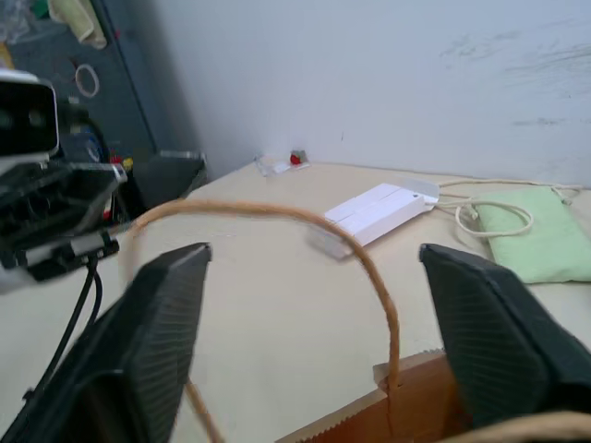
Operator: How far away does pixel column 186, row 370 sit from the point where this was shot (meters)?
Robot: 0.082 metres.
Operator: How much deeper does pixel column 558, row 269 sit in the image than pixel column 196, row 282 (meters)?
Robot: 0.271 metres.
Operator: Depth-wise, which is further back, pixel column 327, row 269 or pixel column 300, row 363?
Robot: Pixel column 327, row 269.
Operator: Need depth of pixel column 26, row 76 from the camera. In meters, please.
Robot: 0.177 metres.
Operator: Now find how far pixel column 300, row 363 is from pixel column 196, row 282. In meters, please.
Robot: 0.290 metres.
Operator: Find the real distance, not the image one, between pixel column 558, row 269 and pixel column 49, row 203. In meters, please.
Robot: 0.433 metres.
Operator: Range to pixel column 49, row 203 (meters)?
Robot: 0.174 metres.
